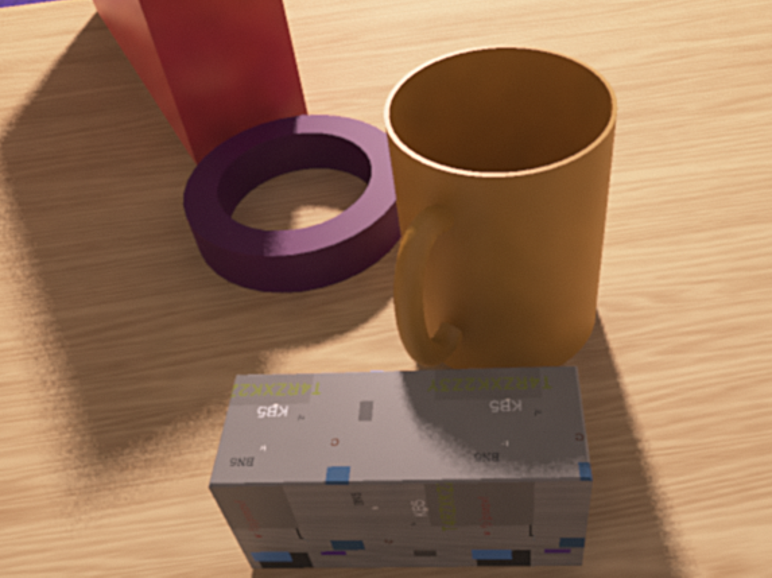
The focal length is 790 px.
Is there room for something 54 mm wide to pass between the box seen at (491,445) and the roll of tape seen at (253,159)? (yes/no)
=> yes
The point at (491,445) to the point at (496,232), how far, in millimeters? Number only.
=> 70
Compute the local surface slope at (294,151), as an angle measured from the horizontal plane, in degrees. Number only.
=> 90
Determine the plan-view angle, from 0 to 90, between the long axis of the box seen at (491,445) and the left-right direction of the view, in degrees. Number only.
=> 4
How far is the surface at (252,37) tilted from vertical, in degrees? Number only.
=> 0
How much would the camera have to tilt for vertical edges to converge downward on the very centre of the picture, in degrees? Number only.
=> 44
